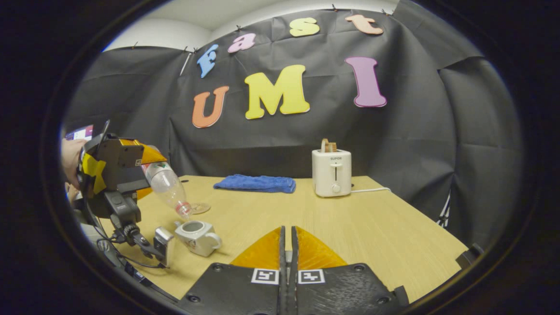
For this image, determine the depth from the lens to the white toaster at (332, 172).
46.2 centimeters
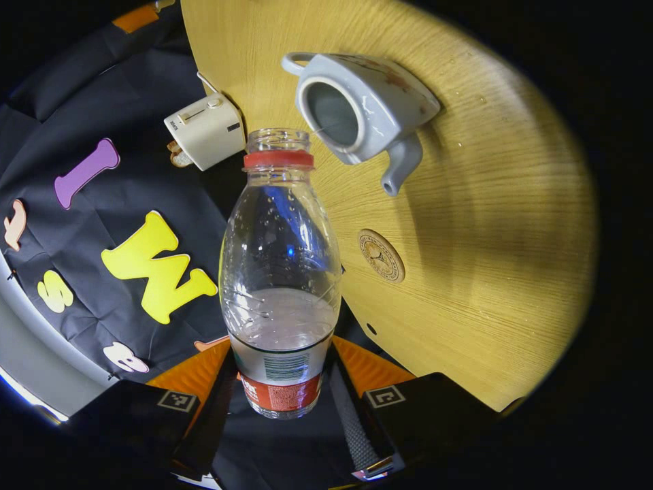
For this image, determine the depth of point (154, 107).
38.6 centimeters
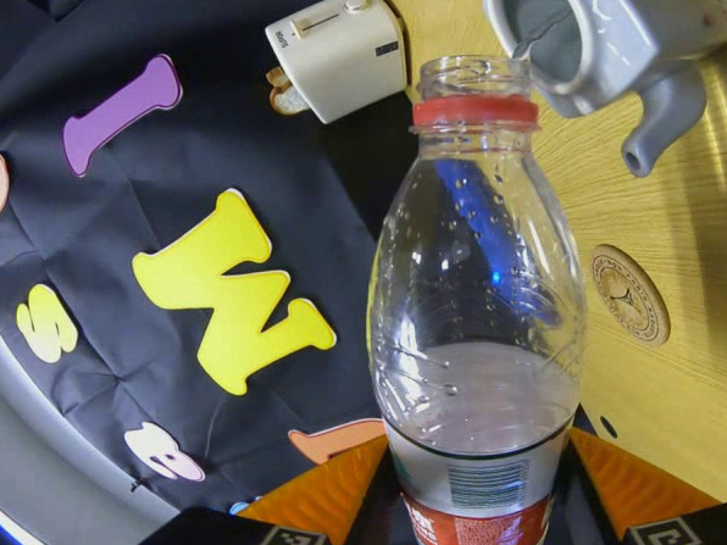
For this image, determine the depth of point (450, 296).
8.2 centimeters
